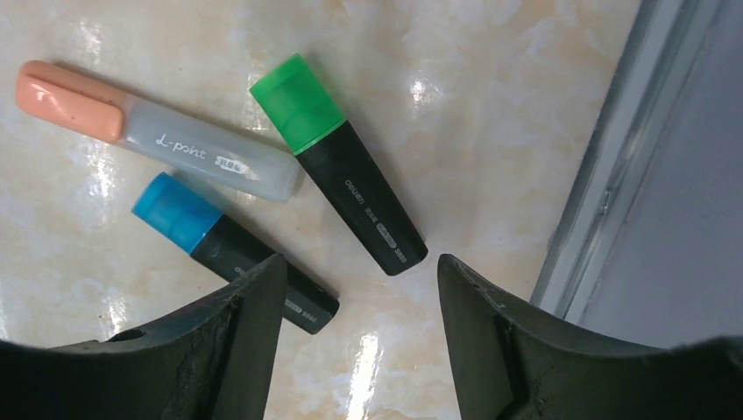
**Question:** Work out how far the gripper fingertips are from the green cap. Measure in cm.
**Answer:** From the fingertips, the distance to the green cap comes to 6.5 centimetres.

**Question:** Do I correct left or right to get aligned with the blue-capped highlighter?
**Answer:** The blue-capped highlighter is positioned to the gripper's left.

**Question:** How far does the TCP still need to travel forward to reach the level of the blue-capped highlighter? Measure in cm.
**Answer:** The gripper's remaining advance to be level with the blue-capped highlighter is 2.1 centimetres.

